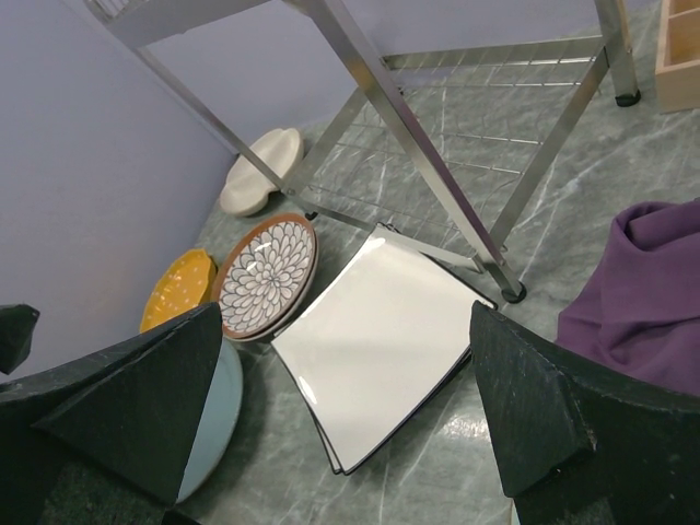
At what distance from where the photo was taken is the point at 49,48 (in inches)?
30.30

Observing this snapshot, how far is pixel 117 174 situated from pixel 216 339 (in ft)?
2.778

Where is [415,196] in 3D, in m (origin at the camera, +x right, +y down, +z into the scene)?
(0.078, -0.088, 0.594)

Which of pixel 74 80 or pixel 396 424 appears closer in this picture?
pixel 396 424

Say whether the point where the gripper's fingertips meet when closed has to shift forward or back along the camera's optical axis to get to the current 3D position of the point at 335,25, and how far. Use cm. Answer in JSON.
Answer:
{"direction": "forward", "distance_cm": 7.4}

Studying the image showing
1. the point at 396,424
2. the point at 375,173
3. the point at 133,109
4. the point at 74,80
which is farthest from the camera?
the point at 133,109

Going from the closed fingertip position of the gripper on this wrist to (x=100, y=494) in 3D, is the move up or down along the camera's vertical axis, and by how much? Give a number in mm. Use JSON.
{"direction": "down", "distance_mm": 27}

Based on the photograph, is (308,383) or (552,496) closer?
(552,496)

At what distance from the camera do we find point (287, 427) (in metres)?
0.515

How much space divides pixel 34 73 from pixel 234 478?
76.1 cm

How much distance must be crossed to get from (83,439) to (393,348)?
0.415 m

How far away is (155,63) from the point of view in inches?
19.82

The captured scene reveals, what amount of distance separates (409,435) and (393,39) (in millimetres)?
585

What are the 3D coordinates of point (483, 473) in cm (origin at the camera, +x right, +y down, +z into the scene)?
(10.7, 18.2, 36.6)

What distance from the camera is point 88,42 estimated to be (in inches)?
32.29

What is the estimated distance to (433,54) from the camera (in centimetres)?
60.8

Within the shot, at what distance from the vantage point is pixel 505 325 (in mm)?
114

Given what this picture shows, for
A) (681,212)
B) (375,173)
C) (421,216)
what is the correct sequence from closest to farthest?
(681,212) < (421,216) < (375,173)

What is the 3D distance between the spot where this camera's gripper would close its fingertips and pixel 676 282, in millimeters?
264

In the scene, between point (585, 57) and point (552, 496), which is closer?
point (552, 496)

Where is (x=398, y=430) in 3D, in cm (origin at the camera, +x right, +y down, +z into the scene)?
(3.8, 16.1, 40.5)

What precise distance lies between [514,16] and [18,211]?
83.8cm

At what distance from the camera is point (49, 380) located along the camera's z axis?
0.080 m

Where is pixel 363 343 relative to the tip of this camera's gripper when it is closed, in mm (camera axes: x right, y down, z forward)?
(11, 78, 351)

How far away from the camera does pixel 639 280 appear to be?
0.309 m

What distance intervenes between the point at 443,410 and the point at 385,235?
0.214 m

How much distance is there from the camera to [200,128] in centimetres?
100.4
